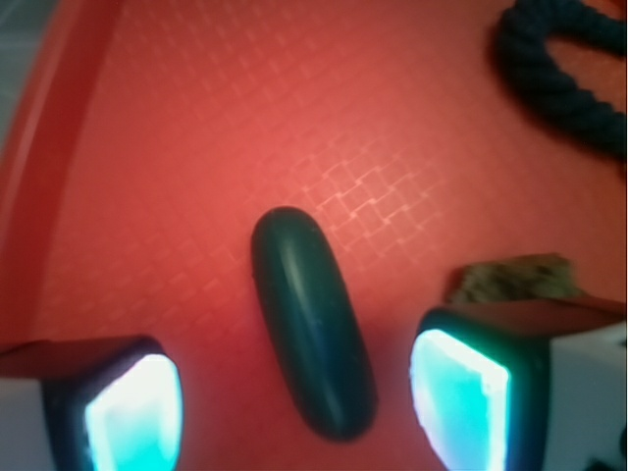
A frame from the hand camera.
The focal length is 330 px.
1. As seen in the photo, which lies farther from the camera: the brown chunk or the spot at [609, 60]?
spot at [609, 60]
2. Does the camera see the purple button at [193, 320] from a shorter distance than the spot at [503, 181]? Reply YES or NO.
Not in frame.
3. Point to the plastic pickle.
[312, 322]
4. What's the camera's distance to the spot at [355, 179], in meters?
0.111
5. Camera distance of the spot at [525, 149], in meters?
0.113
